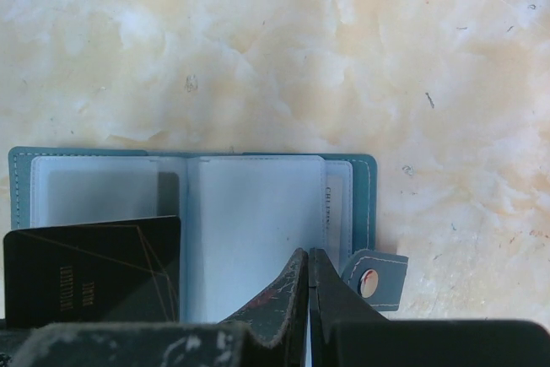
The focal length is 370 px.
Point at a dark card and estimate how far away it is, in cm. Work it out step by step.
Pixel: (93, 272)
Opposite edges: (4, 276), (179, 268)
Apparent span = sqrt((179 - 4)**2 + (276 - 268)**2) = 175 px
Actual span ~ 5.9 cm
Distance from the camera = focal length * actual span / apparent span = 370 * 5.9 / 175 = 12.5 cm
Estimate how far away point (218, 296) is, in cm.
15.6
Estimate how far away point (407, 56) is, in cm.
15.5
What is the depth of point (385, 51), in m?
0.16
